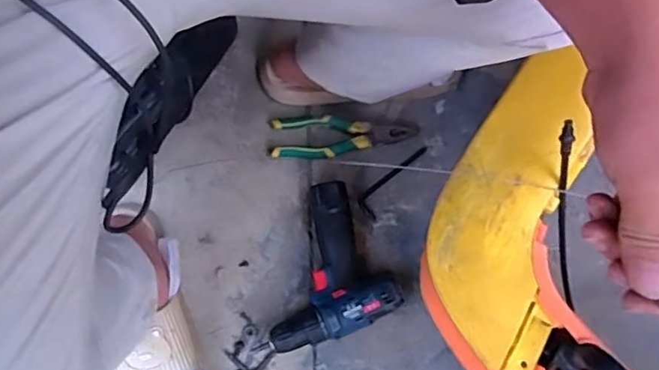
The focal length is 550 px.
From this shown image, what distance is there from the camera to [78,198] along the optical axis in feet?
1.155

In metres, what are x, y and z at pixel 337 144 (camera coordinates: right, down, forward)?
(0.010, -0.058, 0.786)

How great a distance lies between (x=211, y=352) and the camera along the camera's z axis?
2.469ft

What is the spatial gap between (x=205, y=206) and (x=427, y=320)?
347 mm

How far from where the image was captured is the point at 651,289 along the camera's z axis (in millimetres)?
280

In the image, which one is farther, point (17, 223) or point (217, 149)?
point (217, 149)

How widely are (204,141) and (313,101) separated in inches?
6.81

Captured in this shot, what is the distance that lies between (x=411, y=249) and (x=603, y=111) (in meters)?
0.528

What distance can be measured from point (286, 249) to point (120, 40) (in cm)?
46.5

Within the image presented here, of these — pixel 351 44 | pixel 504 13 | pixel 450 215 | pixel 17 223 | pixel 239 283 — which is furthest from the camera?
pixel 239 283

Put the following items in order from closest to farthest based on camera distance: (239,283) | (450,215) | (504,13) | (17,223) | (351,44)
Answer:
(17,223) → (504,13) → (450,215) → (351,44) → (239,283)

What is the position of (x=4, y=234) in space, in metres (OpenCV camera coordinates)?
(-0.179, 0.027, 0.291)

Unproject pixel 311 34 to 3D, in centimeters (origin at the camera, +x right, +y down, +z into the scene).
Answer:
(-2.2, -18.2, 65.9)

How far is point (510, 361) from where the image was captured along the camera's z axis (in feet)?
1.615

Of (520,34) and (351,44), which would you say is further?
(351,44)

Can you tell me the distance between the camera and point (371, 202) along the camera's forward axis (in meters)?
0.804

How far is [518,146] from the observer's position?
540 mm

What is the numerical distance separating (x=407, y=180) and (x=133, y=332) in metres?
0.423

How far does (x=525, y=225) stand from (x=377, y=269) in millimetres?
314

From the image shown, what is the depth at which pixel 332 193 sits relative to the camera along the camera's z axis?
29.69 inches

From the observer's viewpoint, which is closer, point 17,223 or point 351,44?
point 17,223

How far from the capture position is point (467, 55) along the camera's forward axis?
19.53 inches

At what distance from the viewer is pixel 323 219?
74.7 cm
